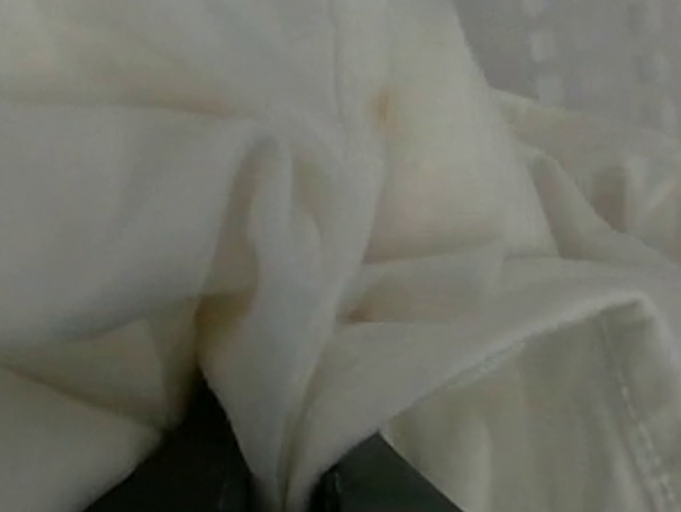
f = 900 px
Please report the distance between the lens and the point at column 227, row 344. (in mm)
about 114 mm
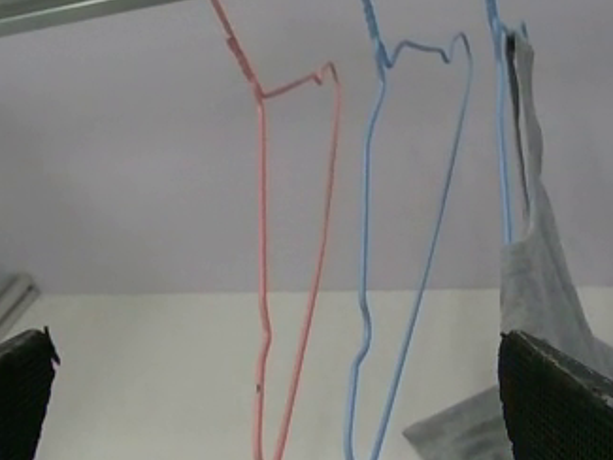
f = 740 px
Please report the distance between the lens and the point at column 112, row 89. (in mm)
about 860 mm
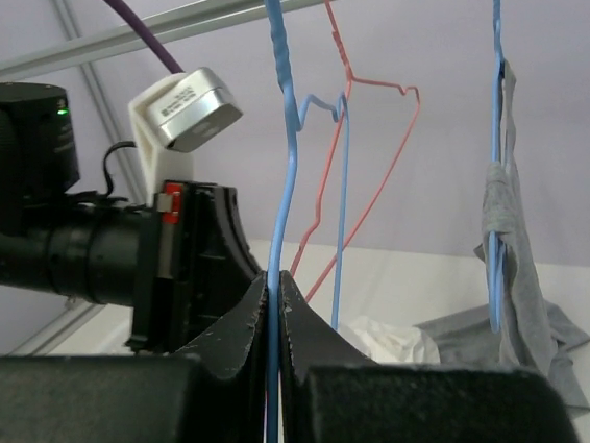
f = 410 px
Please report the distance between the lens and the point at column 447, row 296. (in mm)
about 697 mm
